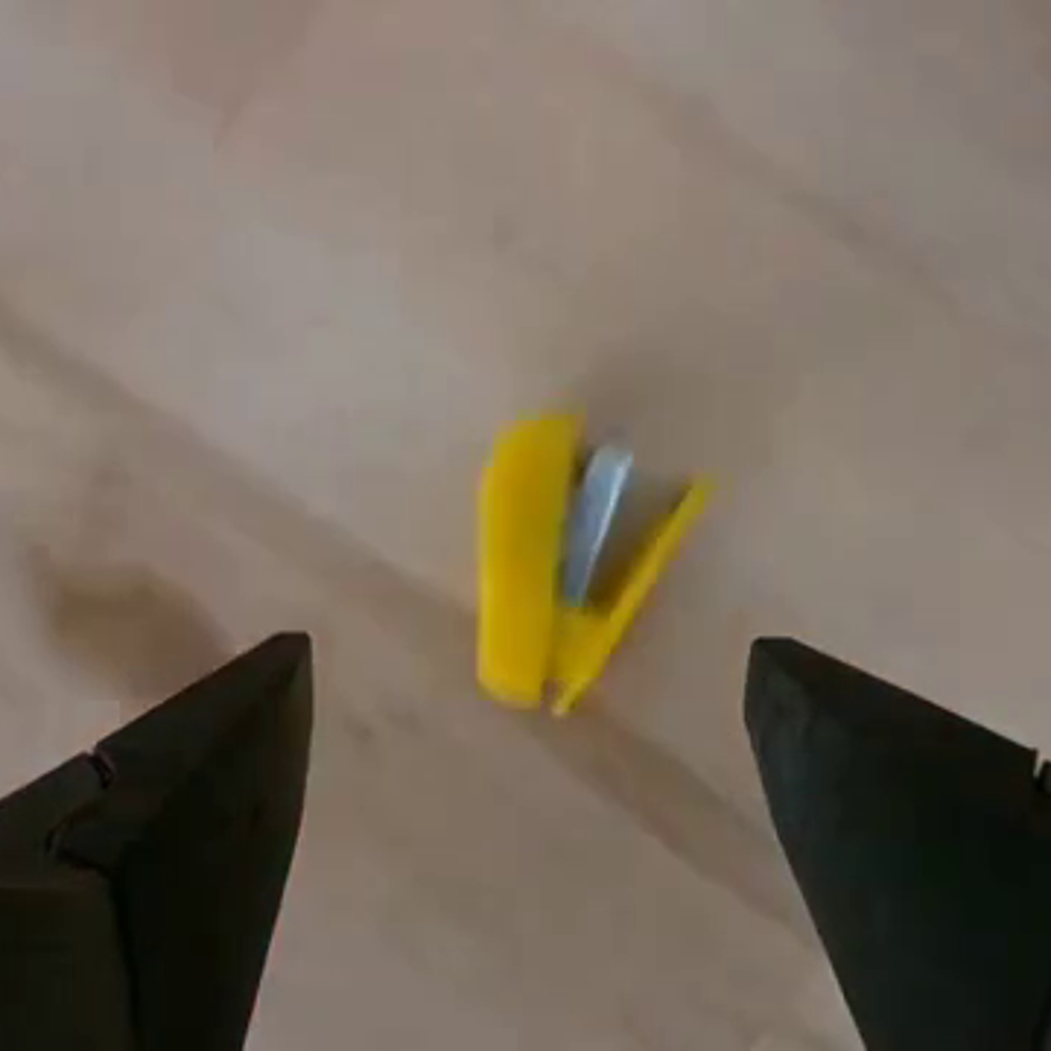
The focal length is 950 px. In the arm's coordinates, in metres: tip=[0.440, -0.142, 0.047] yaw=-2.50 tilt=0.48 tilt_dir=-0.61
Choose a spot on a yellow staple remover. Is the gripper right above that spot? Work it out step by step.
Yellow staple remover: at (556, 561)
Where the gripper would land: (551, 690)
Gap right in the image ≈ 0.001 m
Gap up in the image ≈ 0.018 m
Image right, in the arm's axes = (cos(yaw), sin(yaw)) = (cos(-2.50), sin(-2.50)) = (-0.801, -0.598)
Image up, in the arm's axes = (-sin(yaw), cos(yaw)) = (0.598, -0.801)
Move = gap right × image right + gap up × image up = 0.001 × (-0.801, -0.598) + 0.018 × (0.598, -0.801) = (0.010, -0.015) m
Target = tip + move = (0.440, -0.142) + (0.010, -0.015) = (0.450, -0.157) m
Length of the move = √(0.010² + (-0.015)²) = 0.018 m
Lined up (within 0.02 m)? 0.018 < 0.02, so yes
